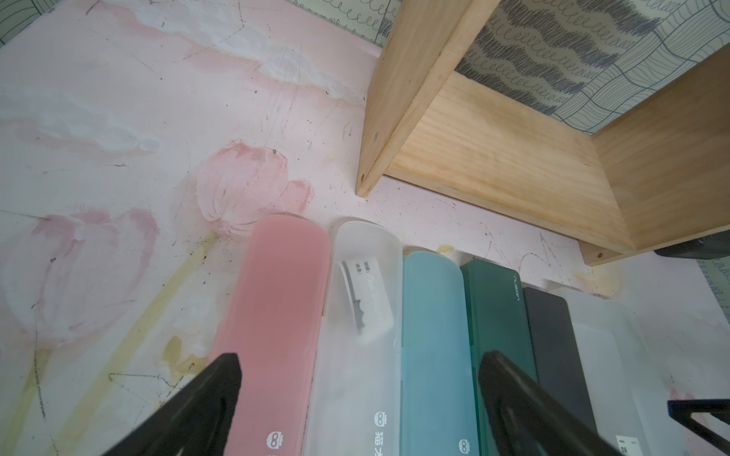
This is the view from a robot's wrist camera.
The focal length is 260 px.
- fingertip plane to the dark green case near x=492, y=285: 16.8 centimeters.
- Wrist-cam up/down from the tool axis toward the light blue case near x=437, y=387: Down.
- required lateral move for the light blue case near x=437, y=387: Right.
- end effector to the pink case near x=270, y=325 axial: 8.7 centimeters.
- the dark green case near x=492, y=285 lateral displacement from the gripper axis: 15.2 centimeters right.
- lateral gap from the gripper to the pink case near x=270, y=325: 7.3 centimeters left.
